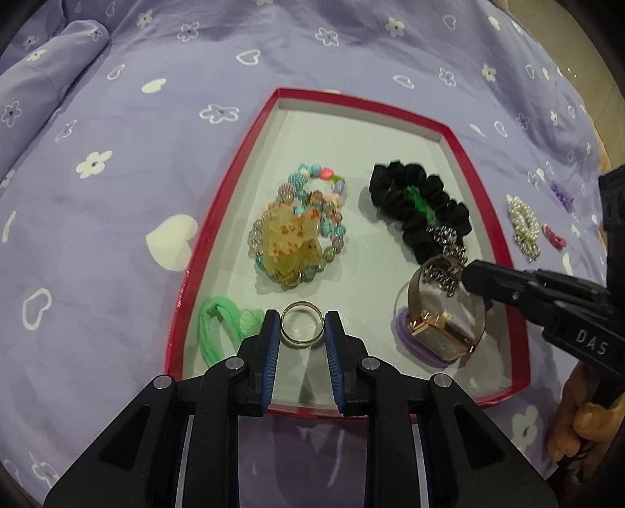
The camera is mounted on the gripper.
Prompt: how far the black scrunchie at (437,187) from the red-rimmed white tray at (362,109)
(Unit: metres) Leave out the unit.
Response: 0.146

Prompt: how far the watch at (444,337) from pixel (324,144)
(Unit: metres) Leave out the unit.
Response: 0.188

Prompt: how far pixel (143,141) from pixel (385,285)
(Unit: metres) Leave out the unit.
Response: 0.248

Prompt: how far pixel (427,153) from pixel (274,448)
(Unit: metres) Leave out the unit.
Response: 0.296

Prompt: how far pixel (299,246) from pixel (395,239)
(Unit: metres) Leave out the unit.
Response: 0.079

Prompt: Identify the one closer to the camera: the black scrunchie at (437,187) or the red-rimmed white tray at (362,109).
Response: black scrunchie

